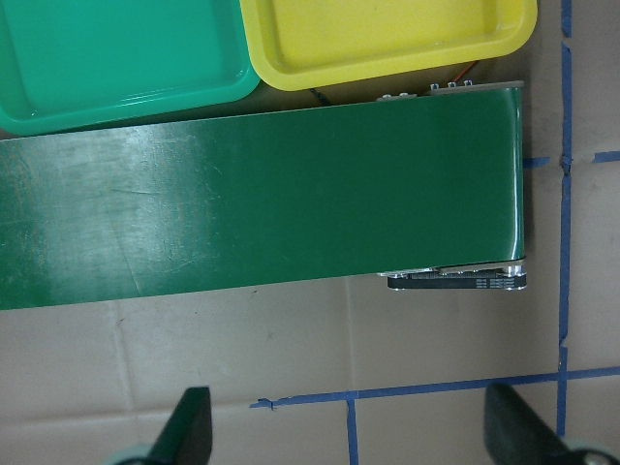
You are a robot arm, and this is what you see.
Expressed in the hand's own frame, the displacement to the teal-green tray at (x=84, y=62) is 23.1 cm left, 19.6 cm up and 28.8 cm forward.
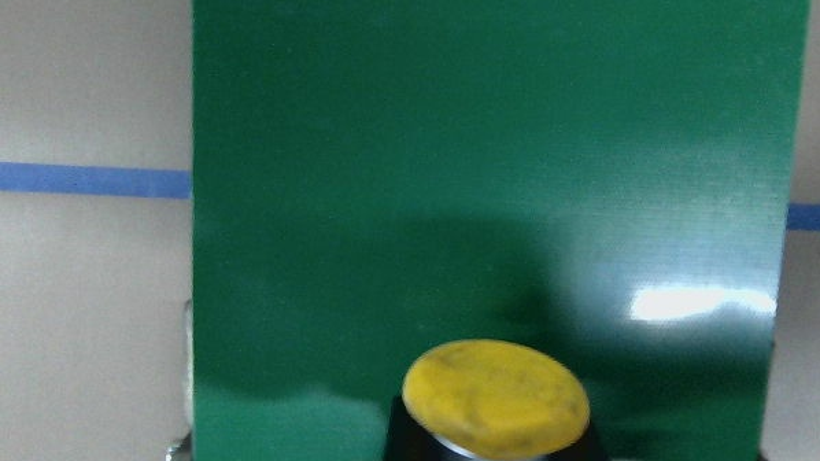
Expressed in the hand's own frame, the displacement to the yellow-capped button is 0.1 cm right, 1.8 cm up and 2.5 cm back.
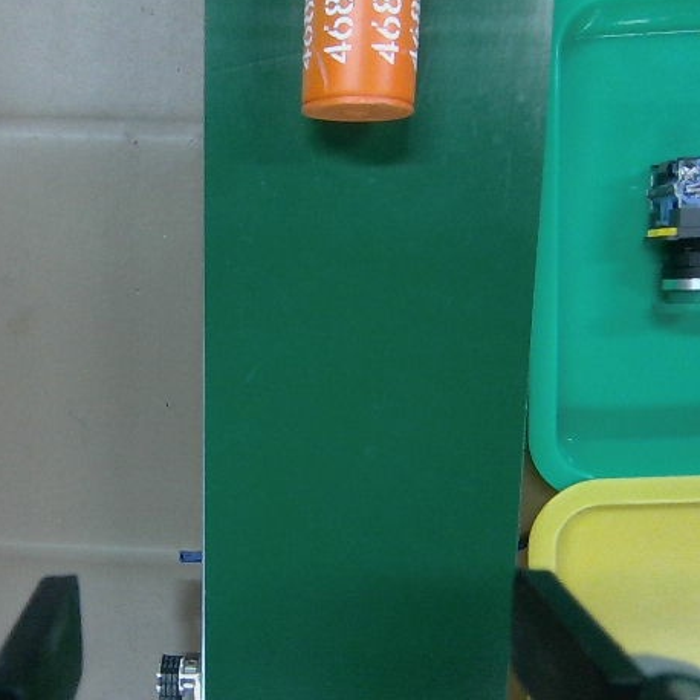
Expressed in the hand's own frame, the displacement to the orange cylinder is 3.3 cm right, 15.9 cm up and 12.1 cm forward.
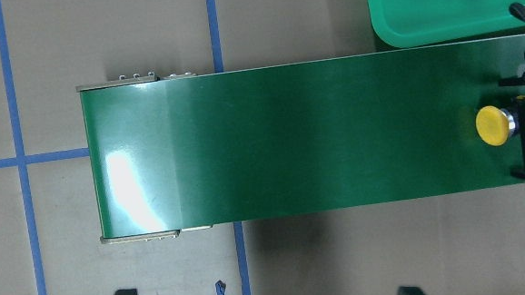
Expressed in the hand's own frame, the displacement to the yellow-capped button is 22.8 cm right, 4.5 cm up and 23.7 cm forward.
